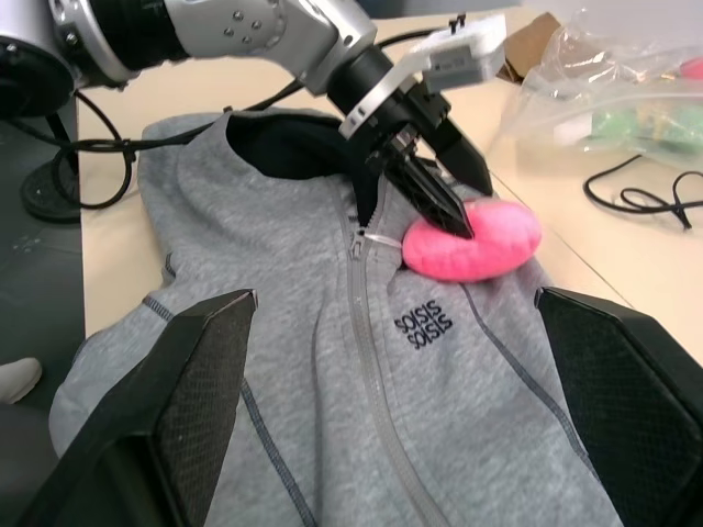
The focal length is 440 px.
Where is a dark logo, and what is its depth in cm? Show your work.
Position in the image: (423, 324)
Edges: (412, 309), (437, 339)
Apparent span = sqrt((437 - 412)^2 + (339 - 309)^2) = 39 px
Physical span ≈ 2.4 cm
Distance = focal length * physical span / apparent span = 440 * 2.4 / 39 = 27.1 cm
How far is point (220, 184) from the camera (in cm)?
32.8
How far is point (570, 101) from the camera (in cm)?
43.7
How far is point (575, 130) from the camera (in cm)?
42.1
